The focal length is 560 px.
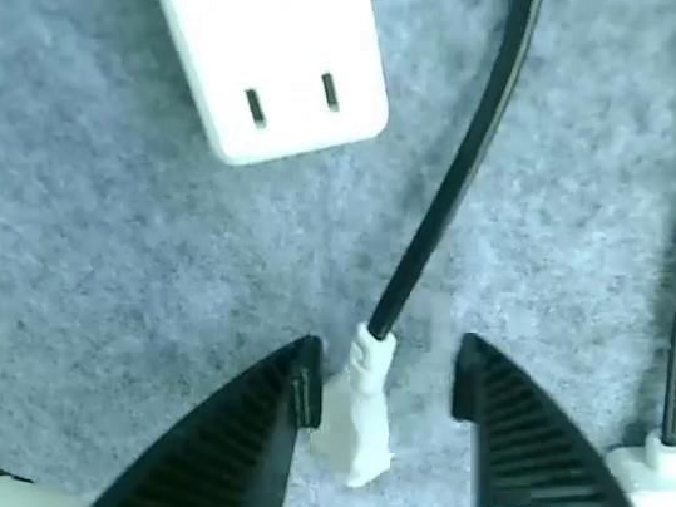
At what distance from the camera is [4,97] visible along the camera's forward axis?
116mm

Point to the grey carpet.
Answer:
(100, 266)

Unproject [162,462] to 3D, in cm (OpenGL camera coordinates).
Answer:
(-2.7, -3.2, -8.9)

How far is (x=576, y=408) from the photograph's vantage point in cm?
14.4

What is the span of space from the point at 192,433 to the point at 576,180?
87 mm

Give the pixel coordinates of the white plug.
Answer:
(353,422)

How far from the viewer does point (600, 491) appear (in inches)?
3.26

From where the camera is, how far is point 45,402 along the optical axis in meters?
0.162

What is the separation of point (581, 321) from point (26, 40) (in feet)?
0.427

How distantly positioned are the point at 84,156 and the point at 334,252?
2.21 inches

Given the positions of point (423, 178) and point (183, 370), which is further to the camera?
point (183, 370)

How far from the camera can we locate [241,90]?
0.291 ft

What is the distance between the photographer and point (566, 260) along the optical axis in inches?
4.82

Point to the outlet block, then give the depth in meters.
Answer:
(269, 45), 0.085 meters

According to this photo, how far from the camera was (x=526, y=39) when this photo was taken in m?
0.097

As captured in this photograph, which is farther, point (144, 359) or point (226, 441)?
point (144, 359)

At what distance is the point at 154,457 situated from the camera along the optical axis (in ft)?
0.295

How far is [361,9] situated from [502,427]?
0.232 feet

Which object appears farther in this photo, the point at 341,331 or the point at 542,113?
the point at 341,331

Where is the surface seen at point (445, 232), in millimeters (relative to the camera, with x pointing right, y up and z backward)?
(23, 5, -122)
